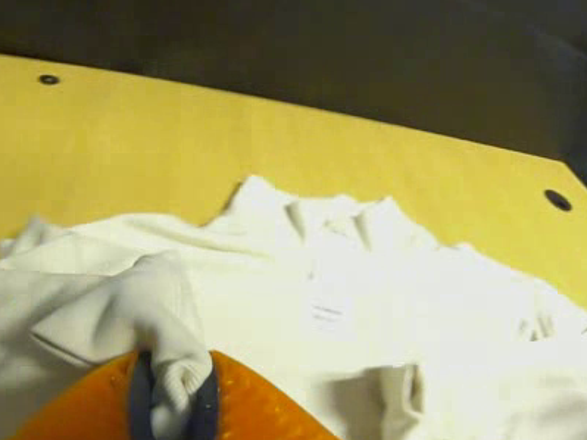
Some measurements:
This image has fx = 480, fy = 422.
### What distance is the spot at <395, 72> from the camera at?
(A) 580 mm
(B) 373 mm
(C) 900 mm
(A) 580 mm

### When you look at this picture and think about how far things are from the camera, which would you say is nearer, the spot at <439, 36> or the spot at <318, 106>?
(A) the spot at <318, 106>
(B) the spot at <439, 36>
(B) the spot at <439, 36>

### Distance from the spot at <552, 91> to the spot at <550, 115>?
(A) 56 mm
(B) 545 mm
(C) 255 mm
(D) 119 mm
(A) 56 mm

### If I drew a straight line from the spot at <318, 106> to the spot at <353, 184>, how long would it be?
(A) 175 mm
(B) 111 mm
(A) 175 mm

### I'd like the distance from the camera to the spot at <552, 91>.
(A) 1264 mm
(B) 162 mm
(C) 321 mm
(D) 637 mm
(D) 637 mm

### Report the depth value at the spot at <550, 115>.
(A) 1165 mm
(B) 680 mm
(B) 680 mm

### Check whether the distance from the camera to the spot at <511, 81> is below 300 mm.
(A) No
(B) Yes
(A) No

